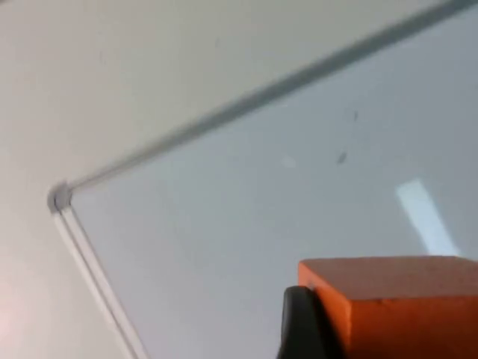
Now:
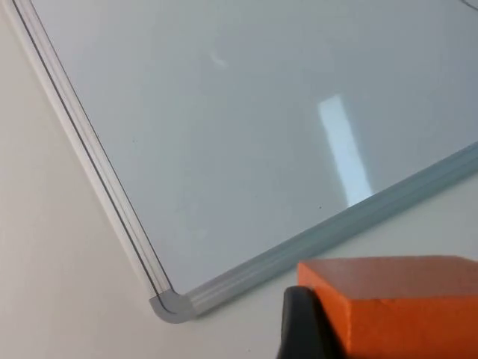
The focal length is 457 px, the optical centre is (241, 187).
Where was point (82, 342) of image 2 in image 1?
out of view
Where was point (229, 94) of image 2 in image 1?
out of view
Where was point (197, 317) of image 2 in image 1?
out of view
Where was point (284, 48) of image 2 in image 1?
out of view
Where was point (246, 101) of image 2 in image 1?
out of view
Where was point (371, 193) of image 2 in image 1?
out of view
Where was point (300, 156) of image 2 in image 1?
out of view
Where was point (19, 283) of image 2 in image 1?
out of view
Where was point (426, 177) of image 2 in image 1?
out of view
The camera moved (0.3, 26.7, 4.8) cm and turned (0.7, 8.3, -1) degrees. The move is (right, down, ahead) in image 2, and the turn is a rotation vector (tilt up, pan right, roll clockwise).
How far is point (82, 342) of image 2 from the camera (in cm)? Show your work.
In image 1: out of view, so can't triangulate
Depth ~ 31.0 cm
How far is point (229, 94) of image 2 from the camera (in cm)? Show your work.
In image 1: out of view, so can't triangulate
Depth ~ 32.9 cm
